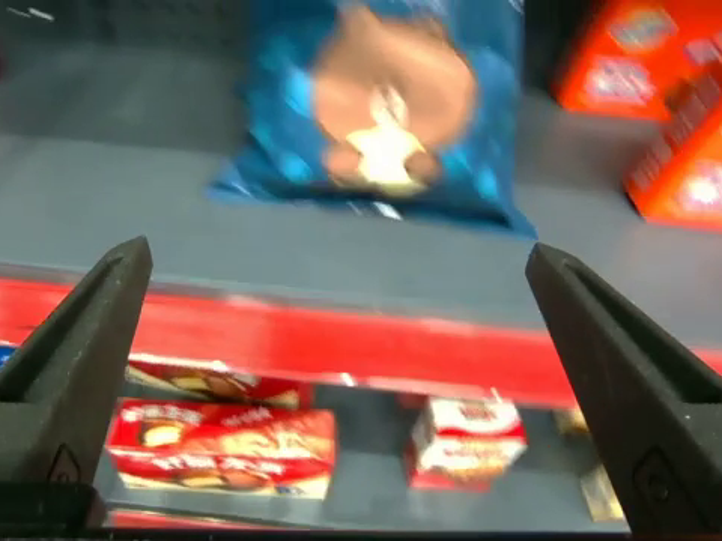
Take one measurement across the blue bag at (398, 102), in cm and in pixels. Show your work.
Actual size ≈ 16.4 cm
Endpoints: (247, 83), (515, 117)
Size in pixels = √((515 − 247)² + (117 − 83)²) = 270 px
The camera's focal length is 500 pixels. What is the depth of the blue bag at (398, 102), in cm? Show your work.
Depth = focal length × actual size / size in pixels = 500 × 16.4 / 270 = 30.4 cm
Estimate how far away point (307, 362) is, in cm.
27.5
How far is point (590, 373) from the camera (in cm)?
9.7
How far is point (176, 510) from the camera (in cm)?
58.8
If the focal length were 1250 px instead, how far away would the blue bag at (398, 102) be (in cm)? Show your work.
Depth = focal length × actual size / size in pixels = 1250 × 16.4 / 270 = 75.9 cm
